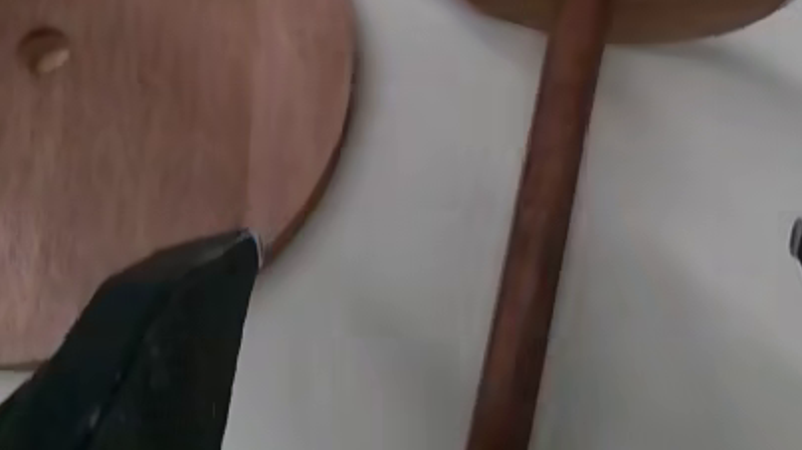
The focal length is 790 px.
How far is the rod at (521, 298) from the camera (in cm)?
15.2
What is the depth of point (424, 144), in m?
0.210
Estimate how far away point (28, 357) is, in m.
0.168
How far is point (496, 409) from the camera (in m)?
0.140
